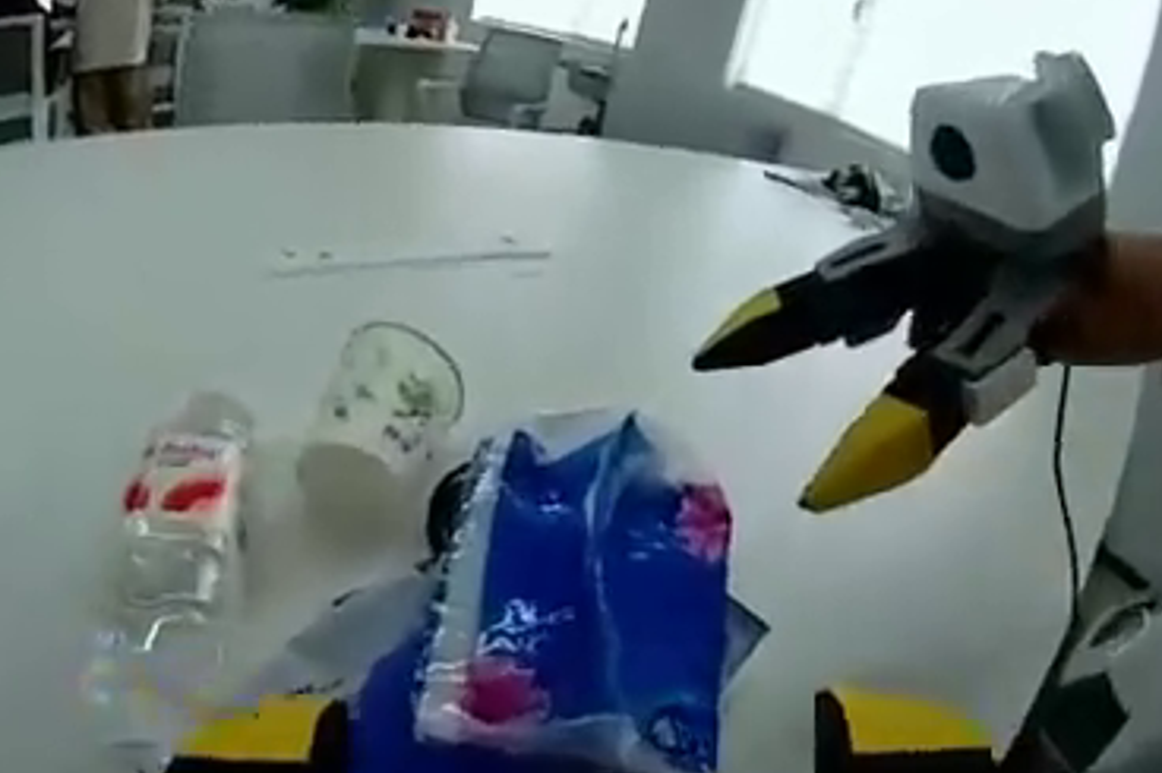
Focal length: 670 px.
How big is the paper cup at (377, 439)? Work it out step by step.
Physical size ≈ 9.6 cm
Edge pixels: (345, 516), (422, 332)
Apparent size = sqrt((422 - 345)^2 + (516 - 332)^2) = 199 px
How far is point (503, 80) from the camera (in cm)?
293.7
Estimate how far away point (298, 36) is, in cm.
136.4
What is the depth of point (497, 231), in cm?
67.9
